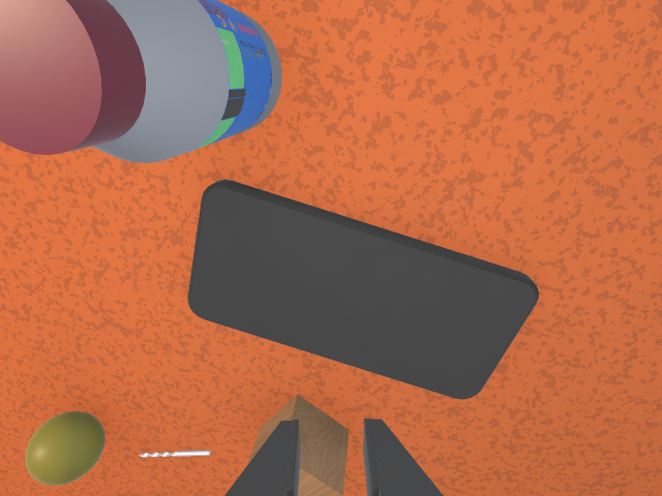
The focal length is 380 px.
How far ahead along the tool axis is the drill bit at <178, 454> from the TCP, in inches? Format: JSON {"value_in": 2.9}
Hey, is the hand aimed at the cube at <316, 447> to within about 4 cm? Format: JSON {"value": false}
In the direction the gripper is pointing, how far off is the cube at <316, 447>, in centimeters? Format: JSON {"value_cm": 4.0}
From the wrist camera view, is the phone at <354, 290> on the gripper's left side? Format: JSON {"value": false}
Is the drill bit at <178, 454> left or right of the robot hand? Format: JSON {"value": "left"}
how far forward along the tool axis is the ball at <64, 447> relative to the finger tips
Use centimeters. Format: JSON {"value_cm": 5.3}
